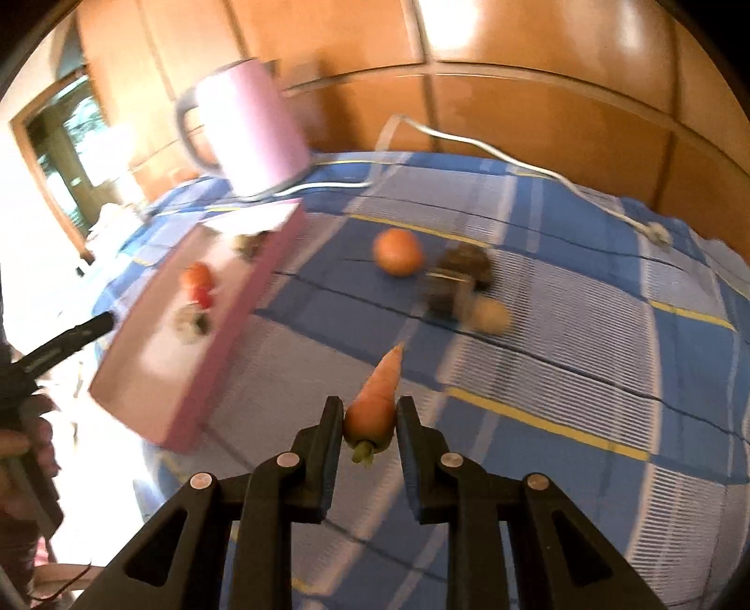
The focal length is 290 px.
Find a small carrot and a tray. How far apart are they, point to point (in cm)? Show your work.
Small carrot: at (375, 399), depth ~ 11.6 cm
Tray: at (225, 338), depth ~ 21.7 cm
Offset across the image ~ 12.3 cm
Depth offset = 21.7 - 11.6 = 10.1 cm
Straight-line distance = sqrt(offset across the image**2 + depth offset**2) = sqrt(12.3**2 + 10.1**2) = 15.9 cm
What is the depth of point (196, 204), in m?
0.534
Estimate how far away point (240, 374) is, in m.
0.213
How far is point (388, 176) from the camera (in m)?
0.374
